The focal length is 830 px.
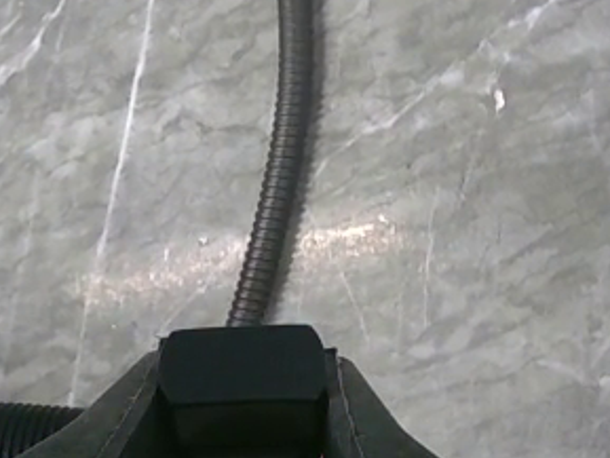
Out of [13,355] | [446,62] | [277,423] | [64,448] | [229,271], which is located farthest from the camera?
[13,355]

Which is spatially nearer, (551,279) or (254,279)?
(551,279)

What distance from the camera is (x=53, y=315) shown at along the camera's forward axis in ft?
1.213

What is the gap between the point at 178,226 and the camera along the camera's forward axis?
13.79 inches

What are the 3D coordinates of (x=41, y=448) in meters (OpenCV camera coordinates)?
(-0.031, 0.026, 0.096)

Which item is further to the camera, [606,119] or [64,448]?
[606,119]

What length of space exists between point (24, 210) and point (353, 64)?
16.7cm

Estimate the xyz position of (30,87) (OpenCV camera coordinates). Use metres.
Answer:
(-0.128, -0.065, 0.384)

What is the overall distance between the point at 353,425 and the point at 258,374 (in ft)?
0.065

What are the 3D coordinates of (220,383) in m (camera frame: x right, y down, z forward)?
(-0.012, 0.022, 0.119)

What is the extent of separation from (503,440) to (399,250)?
0.079 metres

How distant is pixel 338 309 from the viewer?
32.2 centimetres

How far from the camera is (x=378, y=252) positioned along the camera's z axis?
12.54 inches

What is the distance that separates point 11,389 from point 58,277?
0.189 feet

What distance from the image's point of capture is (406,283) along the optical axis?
314 millimetres

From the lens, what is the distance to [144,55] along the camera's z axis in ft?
1.190

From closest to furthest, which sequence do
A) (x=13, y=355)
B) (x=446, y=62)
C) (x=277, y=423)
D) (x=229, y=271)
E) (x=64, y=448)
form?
(x=64, y=448), (x=277, y=423), (x=446, y=62), (x=229, y=271), (x=13, y=355)

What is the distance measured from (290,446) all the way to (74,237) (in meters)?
0.265

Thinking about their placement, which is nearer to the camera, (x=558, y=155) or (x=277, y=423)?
(x=277, y=423)

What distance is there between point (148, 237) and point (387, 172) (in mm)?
108

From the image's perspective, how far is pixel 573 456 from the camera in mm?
288

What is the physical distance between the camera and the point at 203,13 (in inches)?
13.93

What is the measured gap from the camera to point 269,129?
0.339 meters
